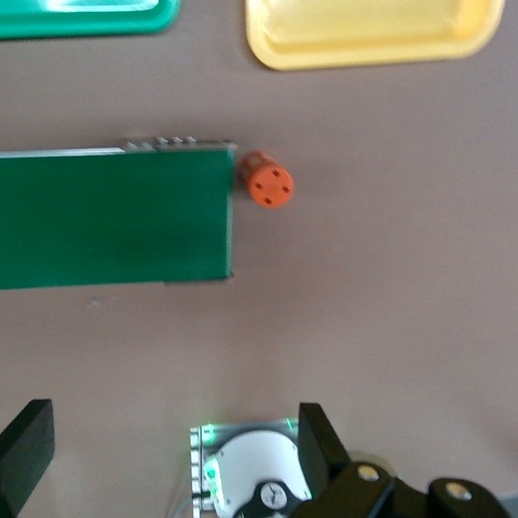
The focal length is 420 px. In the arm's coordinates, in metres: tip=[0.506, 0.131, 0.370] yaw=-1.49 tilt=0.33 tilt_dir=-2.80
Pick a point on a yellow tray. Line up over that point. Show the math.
Yellow tray: at (292, 32)
Going straight down, the gripper lands at: (168, 197)
Offset right in the picture ≈ 0.141 m
Offset up in the picture ≈ 0.158 m
Picture right, in the arm's axes = (cos(yaw), sin(yaw)) = (cos(-1.49), sin(-1.49)) = (0.081, -0.997)
Picture up, in the arm's axes = (-sin(yaw), cos(yaw)) = (0.997, 0.081)
Move = offset right · picture right + offset up · picture up = 0.141 · (0.081, -0.997) + 0.158 · (0.997, 0.081) = (0.169, -0.128) m
Goal = tip + move = (0.506, 0.131) + (0.169, -0.128) = (0.675, 0.003) m
Length of the move = √(0.169² + (-0.128)²) = 0.212 m
Lined up before the move (within 0.02 m)? 0.212 ≥ 0.02, so no
